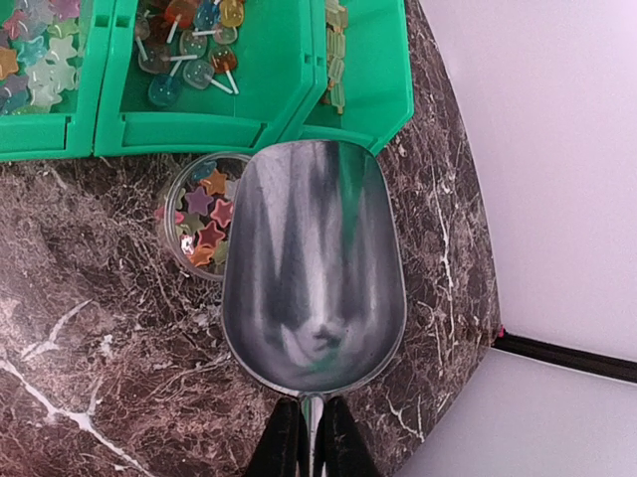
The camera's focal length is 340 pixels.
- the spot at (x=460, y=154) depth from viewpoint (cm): 47
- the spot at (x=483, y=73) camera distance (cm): 42
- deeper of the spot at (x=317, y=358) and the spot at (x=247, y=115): spot at (x=247, y=115)
